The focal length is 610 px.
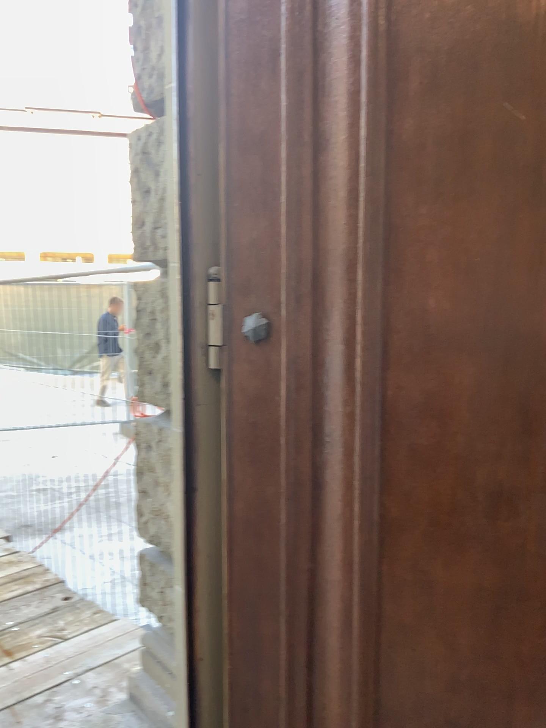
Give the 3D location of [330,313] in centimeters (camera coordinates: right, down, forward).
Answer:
(12, -9, 124)

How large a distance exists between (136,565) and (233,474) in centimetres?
109

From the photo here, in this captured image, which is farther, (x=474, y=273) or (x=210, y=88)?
(x=210, y=88)

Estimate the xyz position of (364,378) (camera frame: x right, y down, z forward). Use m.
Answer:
(0.18, 0.04, 1.20)

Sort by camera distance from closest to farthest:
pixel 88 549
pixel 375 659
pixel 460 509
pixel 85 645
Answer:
pixel 460 509 → pixel 375 659 → pixel 85 645 → pixel 88 549

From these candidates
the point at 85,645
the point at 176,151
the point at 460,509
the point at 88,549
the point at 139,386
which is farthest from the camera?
the point at 88,549

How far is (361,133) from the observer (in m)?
1.15

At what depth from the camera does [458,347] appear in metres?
1.15

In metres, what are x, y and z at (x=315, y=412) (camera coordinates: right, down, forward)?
(0.09, 0.12, 1.28)

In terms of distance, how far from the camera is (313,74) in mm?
1209

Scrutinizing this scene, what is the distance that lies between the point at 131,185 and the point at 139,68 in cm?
38

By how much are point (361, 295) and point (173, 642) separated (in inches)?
48.6

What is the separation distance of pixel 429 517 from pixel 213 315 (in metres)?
0.62

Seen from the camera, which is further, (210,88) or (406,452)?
(210,88)

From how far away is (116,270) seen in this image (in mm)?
2867

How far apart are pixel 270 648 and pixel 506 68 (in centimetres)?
127

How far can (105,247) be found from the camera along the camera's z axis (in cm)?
297

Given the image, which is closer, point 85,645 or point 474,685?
point 474,685

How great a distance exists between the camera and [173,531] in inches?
80.0

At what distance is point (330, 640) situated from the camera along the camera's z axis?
1.31 m

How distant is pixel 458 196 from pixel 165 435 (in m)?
1.29

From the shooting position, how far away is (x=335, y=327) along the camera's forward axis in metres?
1.22

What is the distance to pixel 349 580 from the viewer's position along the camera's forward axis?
1.25 meters
